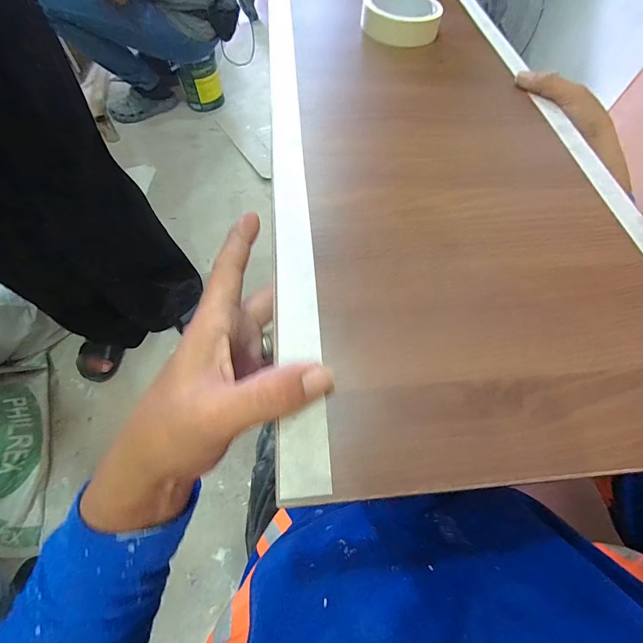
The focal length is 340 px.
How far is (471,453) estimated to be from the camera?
16.9 cm

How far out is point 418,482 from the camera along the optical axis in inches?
6.34

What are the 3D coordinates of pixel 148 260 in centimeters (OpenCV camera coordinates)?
(-45.3, -16.1, 91.8)

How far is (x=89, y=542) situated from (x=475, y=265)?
0.298 meters

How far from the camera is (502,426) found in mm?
178

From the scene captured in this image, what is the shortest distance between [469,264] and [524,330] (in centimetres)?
5.7

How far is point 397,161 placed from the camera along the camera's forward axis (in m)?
0.303

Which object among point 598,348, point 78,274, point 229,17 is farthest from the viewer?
point 229,17

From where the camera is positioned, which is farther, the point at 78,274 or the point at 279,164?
the point at 78,274

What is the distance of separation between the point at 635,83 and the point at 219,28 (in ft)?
4.534

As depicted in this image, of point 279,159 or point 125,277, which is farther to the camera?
point 125,277

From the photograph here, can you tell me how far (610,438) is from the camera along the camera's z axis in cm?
17.8

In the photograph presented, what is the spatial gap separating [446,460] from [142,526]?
0.595 feet

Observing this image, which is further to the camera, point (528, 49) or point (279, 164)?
point (528, 49)

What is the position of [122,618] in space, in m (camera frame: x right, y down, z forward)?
(-0.132, 0.199, 0.230)

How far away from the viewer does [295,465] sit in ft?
0.535

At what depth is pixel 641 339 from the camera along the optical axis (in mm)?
209

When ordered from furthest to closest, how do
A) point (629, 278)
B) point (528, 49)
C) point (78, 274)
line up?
point (528, 49) → point (78, 274) → point (629, 278)

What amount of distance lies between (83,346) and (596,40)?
1565mm

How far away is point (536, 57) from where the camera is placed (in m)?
1.029

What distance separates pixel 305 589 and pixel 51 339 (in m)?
1.152

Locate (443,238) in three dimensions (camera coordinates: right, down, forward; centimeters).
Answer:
(9.0, -6.1, 24.8)

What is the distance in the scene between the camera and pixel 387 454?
0.168 metres
